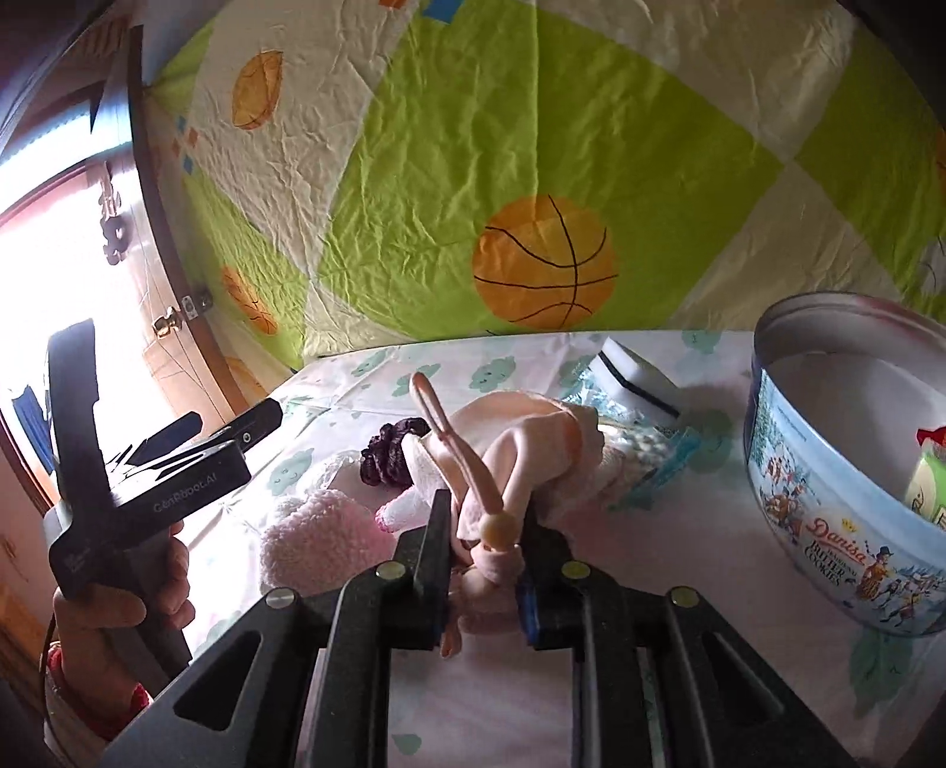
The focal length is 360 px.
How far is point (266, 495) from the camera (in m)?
0.288
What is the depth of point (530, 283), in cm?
34.6
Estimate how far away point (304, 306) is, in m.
0.506
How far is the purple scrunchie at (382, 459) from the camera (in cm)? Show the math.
Actual size ≈ 5.0 cm
Edge pixels: (381, 484), (402, 419)
Size in the image = √((402 − 381)² + (484 − 419)²) = 68 px
Depth = focal length × actual size / size in the image = 360 × 5.0 / 68 = 26.5 cm
